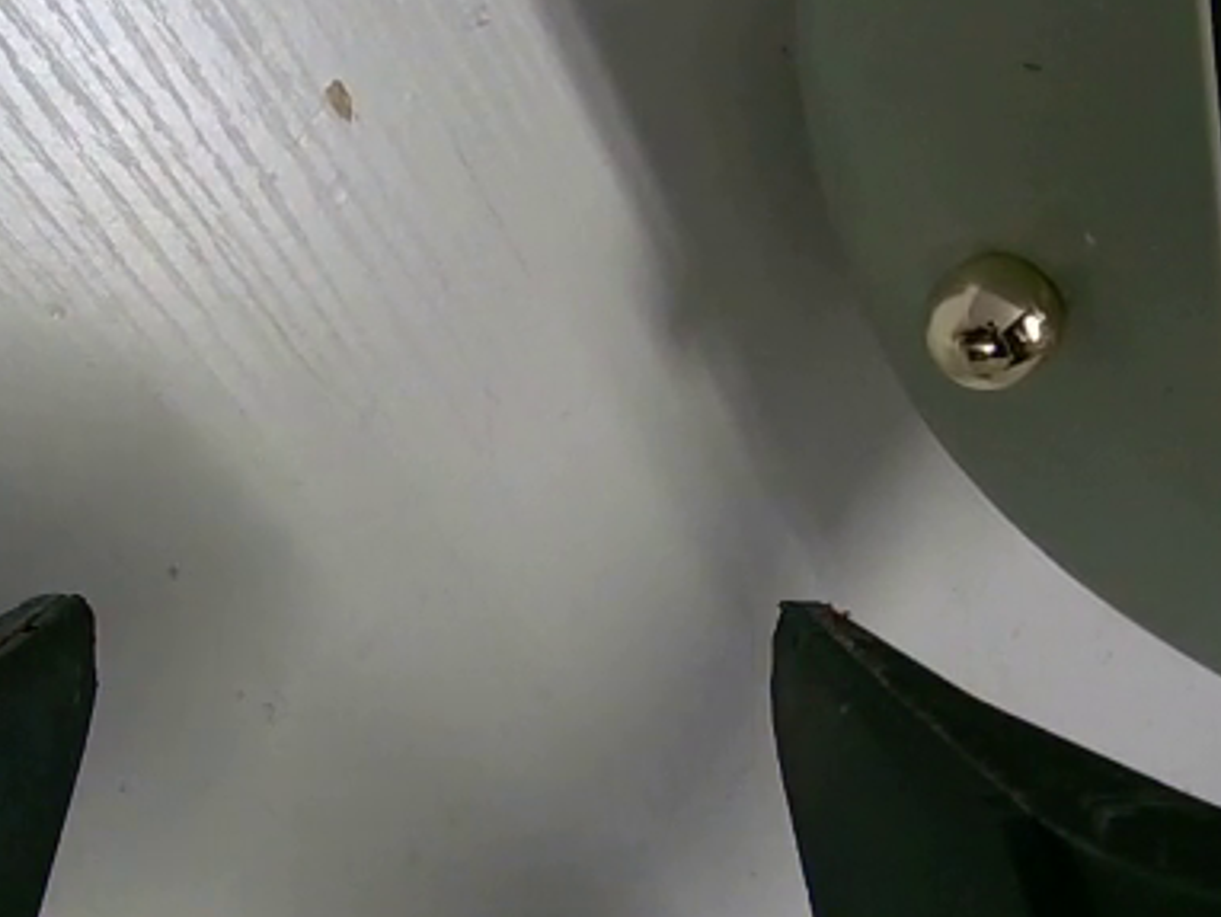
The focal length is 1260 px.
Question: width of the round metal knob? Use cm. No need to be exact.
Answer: 2

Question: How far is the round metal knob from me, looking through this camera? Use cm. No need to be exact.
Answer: 21

